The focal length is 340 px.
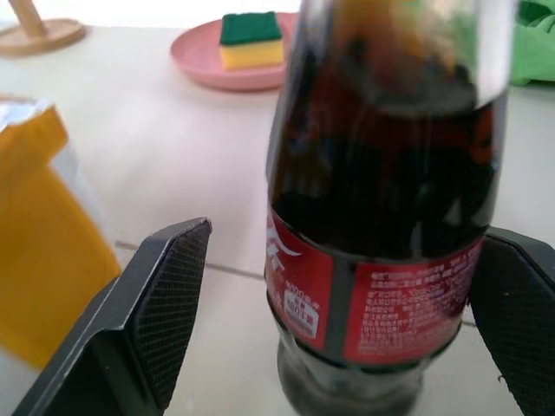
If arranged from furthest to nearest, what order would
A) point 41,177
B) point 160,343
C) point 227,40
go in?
point 227,40 → point 41,177 → point 160,343

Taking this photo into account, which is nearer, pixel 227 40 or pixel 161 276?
pixel 161 276

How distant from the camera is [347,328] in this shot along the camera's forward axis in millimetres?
71

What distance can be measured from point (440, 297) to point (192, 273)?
5.7 cm

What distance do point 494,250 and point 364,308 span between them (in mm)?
33

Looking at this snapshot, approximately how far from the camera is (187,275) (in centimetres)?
8.0

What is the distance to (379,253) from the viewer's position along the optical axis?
0.06m

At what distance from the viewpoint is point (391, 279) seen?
6.6cm

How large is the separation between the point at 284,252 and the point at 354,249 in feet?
0.06

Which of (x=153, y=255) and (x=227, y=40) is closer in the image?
(x=153, y=255)

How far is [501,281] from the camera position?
7.2 cm

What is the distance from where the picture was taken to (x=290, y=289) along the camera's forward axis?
7.6 cm

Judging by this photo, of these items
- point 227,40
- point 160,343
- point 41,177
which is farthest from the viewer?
point 227,40

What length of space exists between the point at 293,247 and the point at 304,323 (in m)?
0.02

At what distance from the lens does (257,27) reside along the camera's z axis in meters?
0.36

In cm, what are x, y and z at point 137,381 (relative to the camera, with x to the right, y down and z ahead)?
(-2.4, 3.1, 6.1)

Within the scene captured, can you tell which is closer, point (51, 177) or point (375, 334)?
point (375, 334)

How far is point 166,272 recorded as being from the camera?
69 mm

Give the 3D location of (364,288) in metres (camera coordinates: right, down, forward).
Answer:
(0.018, 0.015, 0.066)

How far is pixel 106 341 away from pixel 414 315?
5.9cm

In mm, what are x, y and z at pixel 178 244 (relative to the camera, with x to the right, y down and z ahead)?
(-21, 8, 76)

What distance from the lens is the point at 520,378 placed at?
68 millimetres
